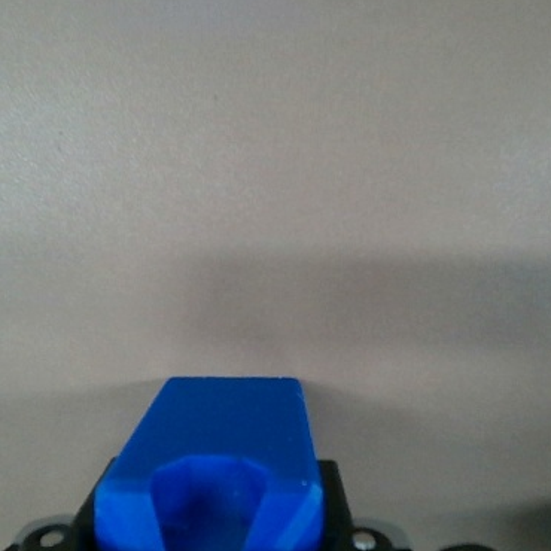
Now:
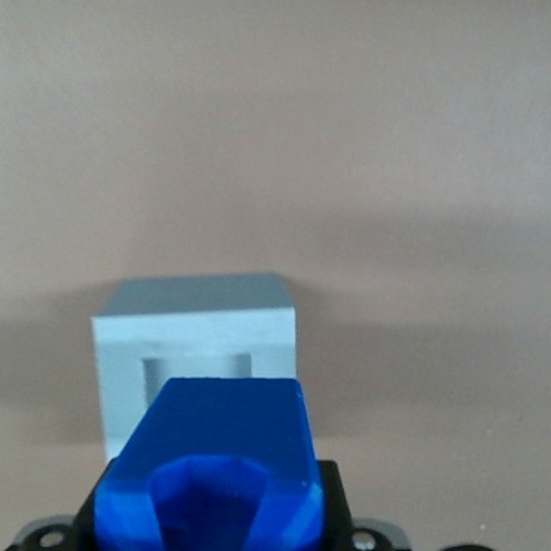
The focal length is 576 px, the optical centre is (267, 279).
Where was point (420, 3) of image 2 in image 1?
out of view
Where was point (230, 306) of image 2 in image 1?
out of view
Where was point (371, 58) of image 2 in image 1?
out of view
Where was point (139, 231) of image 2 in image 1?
out of view
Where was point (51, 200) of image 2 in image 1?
[534, 358]
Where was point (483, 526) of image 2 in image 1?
out of view
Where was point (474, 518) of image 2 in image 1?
out of view
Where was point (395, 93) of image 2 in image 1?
out of view
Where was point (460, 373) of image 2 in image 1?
out of view
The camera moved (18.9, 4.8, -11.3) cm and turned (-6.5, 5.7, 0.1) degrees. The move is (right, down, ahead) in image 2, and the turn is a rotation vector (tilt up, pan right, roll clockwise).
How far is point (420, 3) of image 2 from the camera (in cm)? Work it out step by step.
Same point in image 1: out of view, so can't triangulate
Estimated depth ≈ 31.5 cm
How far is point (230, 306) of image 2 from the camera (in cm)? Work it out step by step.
Same point in image 1: out of view, so can't triangulate
Estimated depth ≈ 26.6 cm
